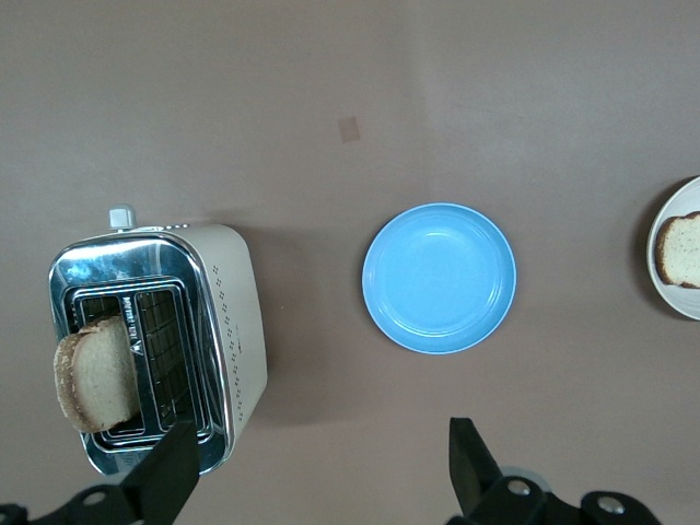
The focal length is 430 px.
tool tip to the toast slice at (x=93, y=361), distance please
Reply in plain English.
The Euclidean distance from the gripper fingertips to the toast slice at (x=93, y=361) is 0.309 meters.
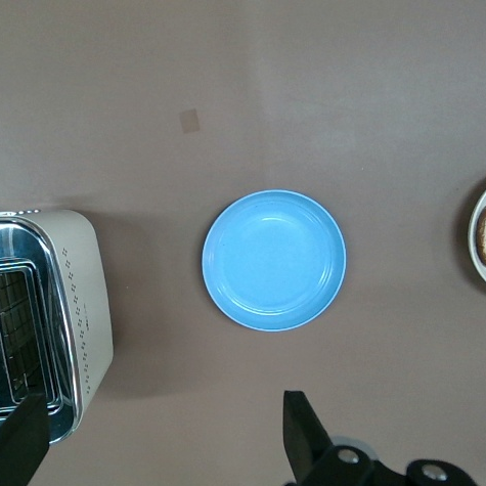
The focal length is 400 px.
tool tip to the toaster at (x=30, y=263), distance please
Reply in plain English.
The Euclidean distance from the gripper fingertips to the toaster at (x=30, y=263) is 0.274 meters.
